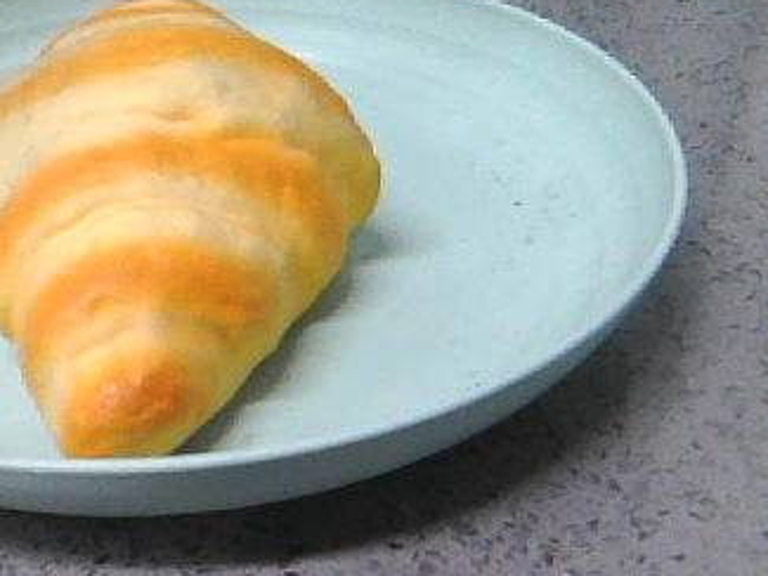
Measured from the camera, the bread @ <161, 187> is 19.6 centimeters away.
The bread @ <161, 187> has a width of 7.3 centimeters.
